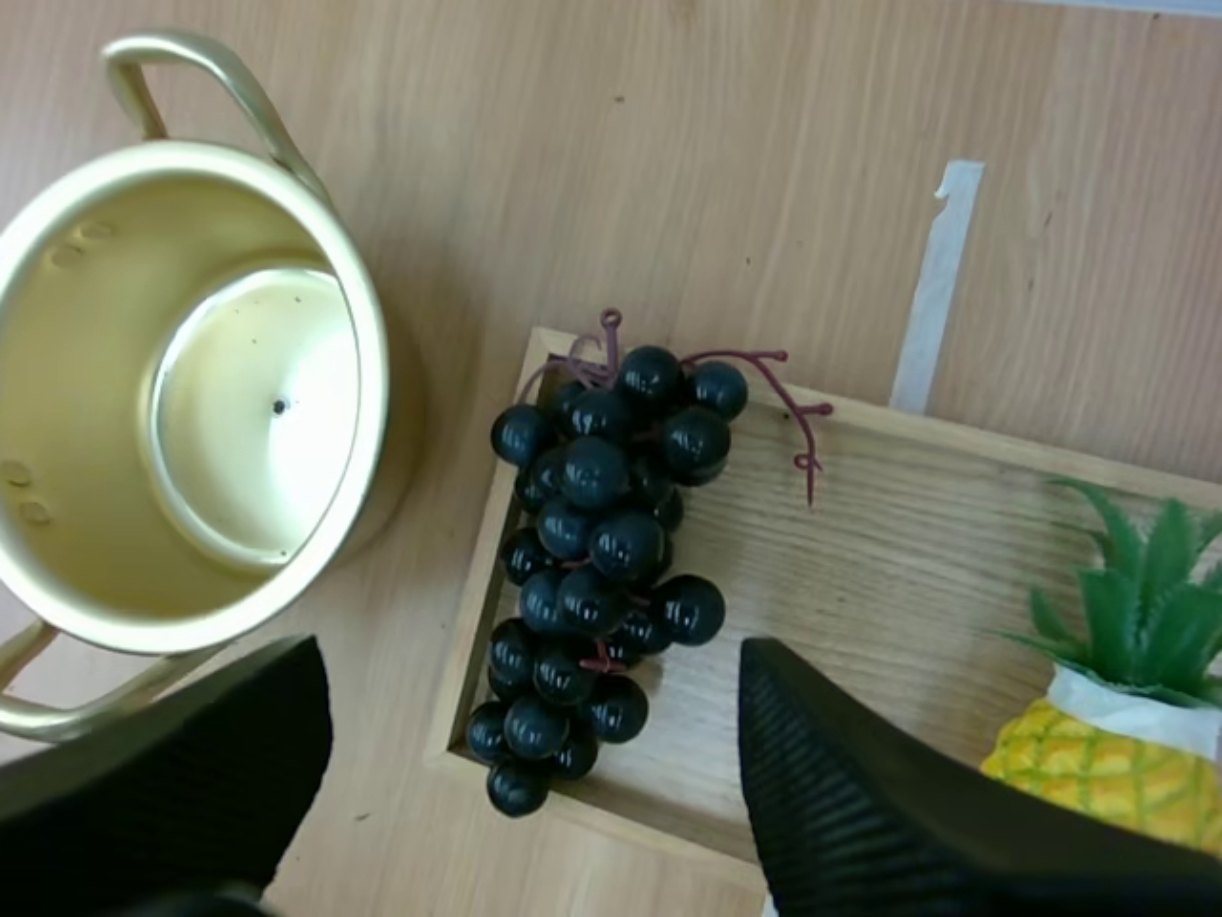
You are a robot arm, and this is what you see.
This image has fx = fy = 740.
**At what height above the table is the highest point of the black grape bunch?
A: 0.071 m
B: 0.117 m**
A: 0.071 m

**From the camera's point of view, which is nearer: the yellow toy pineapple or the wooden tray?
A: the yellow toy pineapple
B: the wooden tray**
A: the yellow toy pineapple

